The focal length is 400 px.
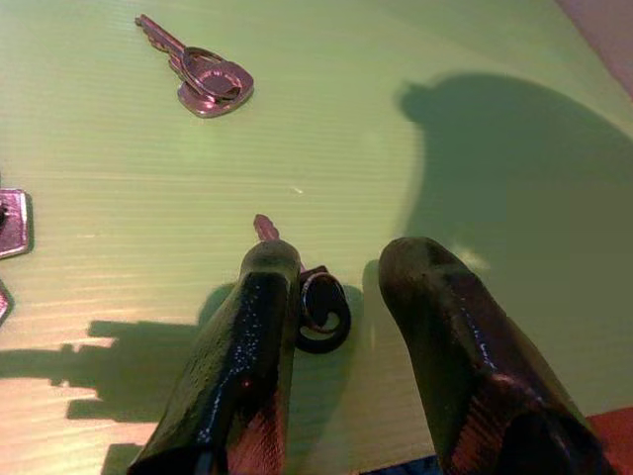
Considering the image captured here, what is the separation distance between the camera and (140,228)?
0.410 ft

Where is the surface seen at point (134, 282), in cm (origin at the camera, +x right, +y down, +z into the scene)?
(-5.2, 1.5, 11.5)

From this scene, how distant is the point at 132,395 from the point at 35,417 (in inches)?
0.79

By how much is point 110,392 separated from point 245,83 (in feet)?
0.395

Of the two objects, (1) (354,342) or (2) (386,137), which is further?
(2) (386,137)

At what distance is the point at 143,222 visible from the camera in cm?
12.6

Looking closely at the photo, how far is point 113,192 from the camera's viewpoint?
0.129m

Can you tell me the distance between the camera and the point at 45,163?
0.419 ft

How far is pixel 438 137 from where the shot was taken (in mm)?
191

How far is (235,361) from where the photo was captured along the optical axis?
0.197 ft

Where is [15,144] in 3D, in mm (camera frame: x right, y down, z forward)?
(-96, -27, 128)

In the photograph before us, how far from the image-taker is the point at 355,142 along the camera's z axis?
0.568ft

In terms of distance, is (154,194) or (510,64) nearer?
(154,194)

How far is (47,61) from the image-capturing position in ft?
0.490

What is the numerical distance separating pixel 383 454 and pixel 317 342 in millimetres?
33

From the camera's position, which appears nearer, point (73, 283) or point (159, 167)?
point (73, 283)

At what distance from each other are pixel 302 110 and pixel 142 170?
0.236 ft

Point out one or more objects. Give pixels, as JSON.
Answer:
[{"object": "black ring", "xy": [315, 295]}]
